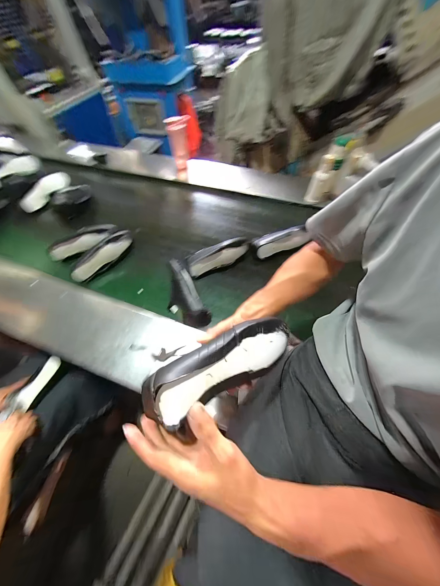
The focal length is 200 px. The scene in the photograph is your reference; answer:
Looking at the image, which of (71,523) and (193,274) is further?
(71,523)

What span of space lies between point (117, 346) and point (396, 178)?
2.458 feet

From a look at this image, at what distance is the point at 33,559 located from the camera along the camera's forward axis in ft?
2.711

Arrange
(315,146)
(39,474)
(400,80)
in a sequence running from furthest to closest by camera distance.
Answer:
(315,146), (400,80), (39,474)

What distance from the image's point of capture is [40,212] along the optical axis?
1050 mm

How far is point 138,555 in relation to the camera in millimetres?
779

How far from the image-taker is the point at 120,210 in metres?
1.086

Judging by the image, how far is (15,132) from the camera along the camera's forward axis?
1.474 metres

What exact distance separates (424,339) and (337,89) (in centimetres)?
142.2

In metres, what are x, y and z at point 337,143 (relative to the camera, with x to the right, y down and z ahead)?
(0.511, -0.652, 0.854)

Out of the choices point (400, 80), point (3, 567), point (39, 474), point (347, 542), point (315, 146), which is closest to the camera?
point (347, 542)

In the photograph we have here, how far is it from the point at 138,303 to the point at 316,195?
944 mm

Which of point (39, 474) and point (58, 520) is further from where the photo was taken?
point (58, 520)

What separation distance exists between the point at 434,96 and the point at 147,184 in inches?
51.70

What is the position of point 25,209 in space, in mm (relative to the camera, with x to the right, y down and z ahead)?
(-1012, -436, 1017)

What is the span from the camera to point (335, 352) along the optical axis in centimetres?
35.9

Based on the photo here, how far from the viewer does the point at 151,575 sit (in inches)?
29.53

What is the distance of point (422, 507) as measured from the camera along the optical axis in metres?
0.258

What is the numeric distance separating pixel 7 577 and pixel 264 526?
1326 mm

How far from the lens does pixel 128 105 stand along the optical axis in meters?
1.865

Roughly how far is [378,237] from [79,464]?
57.23 inches

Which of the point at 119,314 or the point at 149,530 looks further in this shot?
the point at 149,530

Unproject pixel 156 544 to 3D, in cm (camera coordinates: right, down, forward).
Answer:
(-26.1, 102.2, 81.8)
